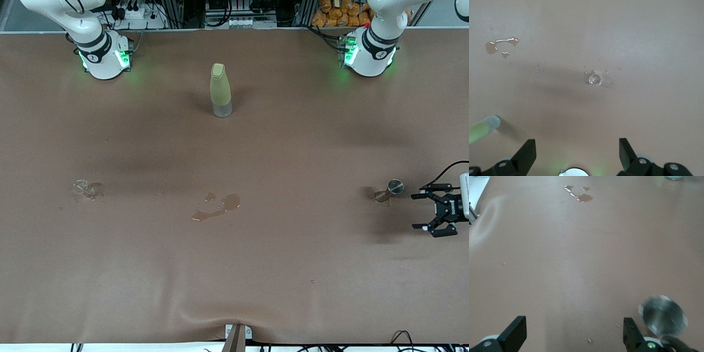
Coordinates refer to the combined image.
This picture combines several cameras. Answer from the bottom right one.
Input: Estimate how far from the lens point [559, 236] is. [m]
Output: 0.479 metres, roughly.
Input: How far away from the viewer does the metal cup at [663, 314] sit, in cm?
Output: Roughly 22.0 centimetres from the viewpoint.
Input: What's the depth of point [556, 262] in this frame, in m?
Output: Roughly 0.413 metres.
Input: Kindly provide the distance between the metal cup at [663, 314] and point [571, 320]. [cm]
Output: approx 16.6 centimetres
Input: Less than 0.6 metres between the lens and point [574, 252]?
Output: Yes
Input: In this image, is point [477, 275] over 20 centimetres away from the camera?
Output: Yes
